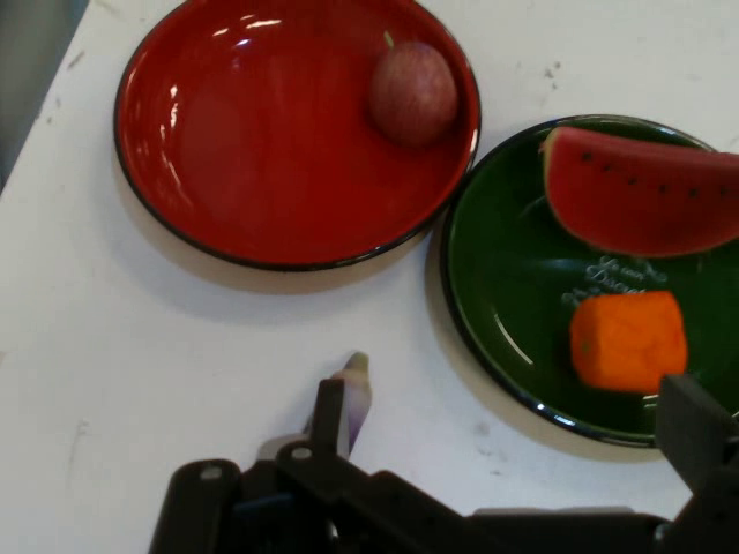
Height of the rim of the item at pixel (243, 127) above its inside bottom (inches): 1.4 inches
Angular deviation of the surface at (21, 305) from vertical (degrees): 90°
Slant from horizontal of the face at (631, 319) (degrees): 9°
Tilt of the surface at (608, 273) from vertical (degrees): 89°
